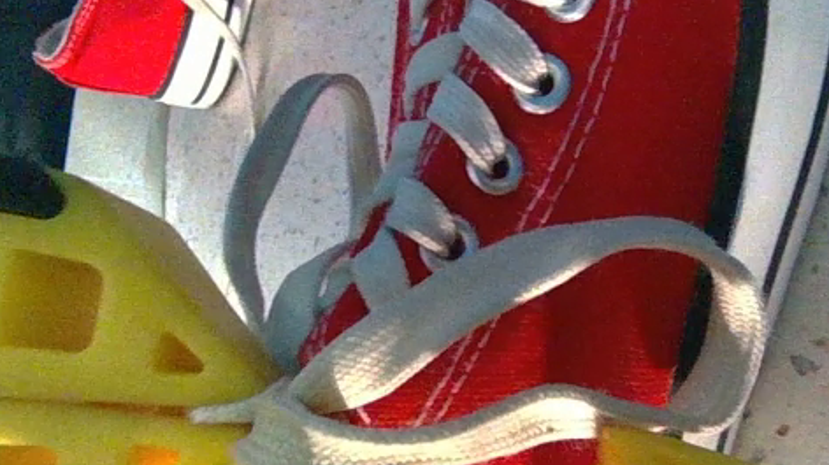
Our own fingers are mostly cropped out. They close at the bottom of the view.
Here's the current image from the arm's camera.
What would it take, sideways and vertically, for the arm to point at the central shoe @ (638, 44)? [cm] 2.5 centimetres to the right and 4.8 centimetres up
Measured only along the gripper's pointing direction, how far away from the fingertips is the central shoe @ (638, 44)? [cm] ~3.6 centimetres
